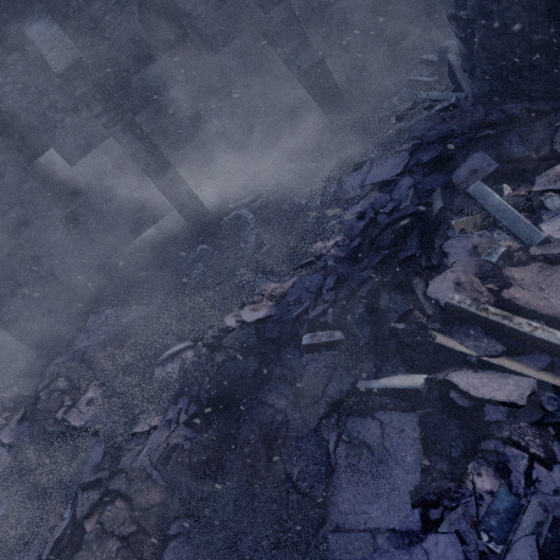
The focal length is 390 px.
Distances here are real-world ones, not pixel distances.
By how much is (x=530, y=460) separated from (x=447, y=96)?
7.31 metres

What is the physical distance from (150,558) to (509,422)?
4.03 m

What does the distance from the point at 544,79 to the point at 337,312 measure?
451 cm

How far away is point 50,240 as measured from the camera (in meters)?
9.74

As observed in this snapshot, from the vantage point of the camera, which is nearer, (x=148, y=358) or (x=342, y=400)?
(x=342, y=400)

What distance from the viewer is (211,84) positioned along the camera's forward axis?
9.93m

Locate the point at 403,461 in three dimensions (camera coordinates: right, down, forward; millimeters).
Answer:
(1158, 1721, 3839)

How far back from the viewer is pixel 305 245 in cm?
732

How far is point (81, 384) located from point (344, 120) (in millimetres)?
8647

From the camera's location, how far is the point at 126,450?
578 centimetres

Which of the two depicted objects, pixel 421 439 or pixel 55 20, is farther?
pixel 55 20

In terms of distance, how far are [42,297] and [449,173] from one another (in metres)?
9.77

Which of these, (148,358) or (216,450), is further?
(148,358)

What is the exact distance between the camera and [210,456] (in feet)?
16.4

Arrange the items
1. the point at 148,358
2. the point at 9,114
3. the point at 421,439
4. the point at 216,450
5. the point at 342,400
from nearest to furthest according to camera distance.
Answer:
the point at 421,439
the point at 342,400
the point at 216,450
the point at 148,358
the point at 9,114

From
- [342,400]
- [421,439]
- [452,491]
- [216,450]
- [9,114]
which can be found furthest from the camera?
[9,114]

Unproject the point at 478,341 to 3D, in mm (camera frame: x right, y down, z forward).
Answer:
(1987, 607, 4071)

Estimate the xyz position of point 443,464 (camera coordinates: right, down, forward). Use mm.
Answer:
(1486, 1683, 3727)

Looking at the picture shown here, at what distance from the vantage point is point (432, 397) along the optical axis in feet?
13.1

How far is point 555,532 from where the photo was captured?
10.4 ft

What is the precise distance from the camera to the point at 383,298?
4.90m

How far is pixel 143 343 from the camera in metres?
8.13

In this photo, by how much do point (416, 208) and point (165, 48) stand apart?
7.59 meters
